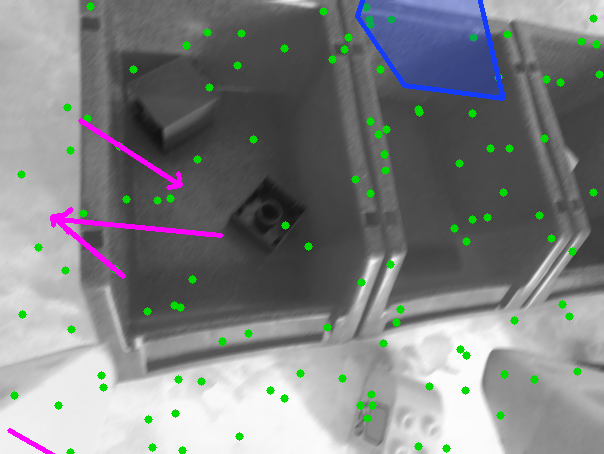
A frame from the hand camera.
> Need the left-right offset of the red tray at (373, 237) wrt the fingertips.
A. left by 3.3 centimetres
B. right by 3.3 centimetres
B. right by 3.3 centimetres
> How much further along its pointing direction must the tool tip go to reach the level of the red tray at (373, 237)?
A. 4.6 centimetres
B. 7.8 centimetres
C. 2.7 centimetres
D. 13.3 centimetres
B. 7.8 centimetres
